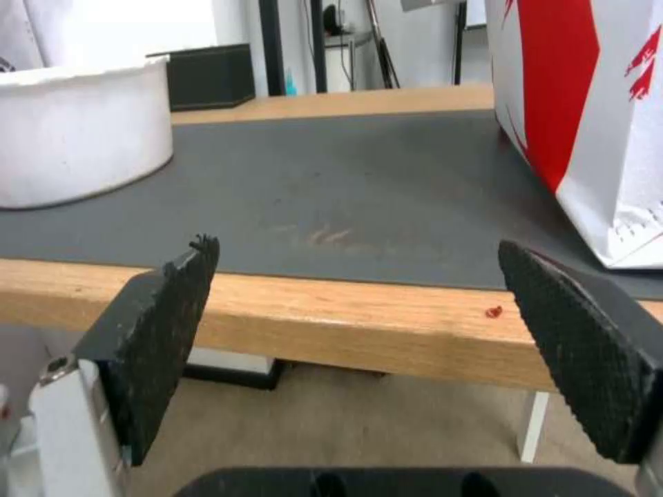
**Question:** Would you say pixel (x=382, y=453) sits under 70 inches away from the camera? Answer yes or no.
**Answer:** yes

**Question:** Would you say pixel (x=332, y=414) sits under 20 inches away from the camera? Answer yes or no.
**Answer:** no

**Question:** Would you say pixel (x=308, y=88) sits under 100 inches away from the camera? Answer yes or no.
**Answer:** yes

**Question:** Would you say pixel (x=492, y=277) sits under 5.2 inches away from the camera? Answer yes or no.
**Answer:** no

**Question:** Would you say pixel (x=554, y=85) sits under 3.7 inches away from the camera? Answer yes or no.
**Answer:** no

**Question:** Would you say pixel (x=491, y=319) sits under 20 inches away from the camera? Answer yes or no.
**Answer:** yes

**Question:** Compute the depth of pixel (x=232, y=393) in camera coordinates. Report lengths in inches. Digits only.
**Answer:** 48.5

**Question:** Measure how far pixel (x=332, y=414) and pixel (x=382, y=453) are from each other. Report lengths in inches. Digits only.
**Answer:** 7.7

